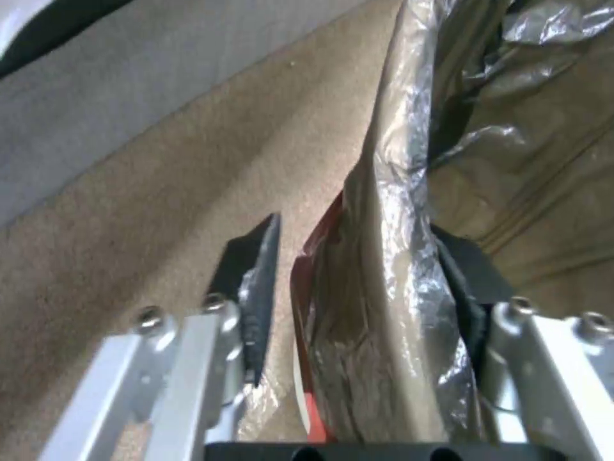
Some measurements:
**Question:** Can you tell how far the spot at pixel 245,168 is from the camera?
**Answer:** Approx. 33.9 centimeters

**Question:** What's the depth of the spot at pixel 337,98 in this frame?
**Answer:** Approx. 40.3 centimeters

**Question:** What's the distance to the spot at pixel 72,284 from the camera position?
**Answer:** Approx. 28.0 centimeters

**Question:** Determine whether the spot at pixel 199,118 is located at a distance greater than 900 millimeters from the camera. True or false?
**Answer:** False

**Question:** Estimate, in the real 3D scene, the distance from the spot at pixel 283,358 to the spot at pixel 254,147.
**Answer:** Approx. 17.3 centimeters

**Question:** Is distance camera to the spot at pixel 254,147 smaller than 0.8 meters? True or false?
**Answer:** True

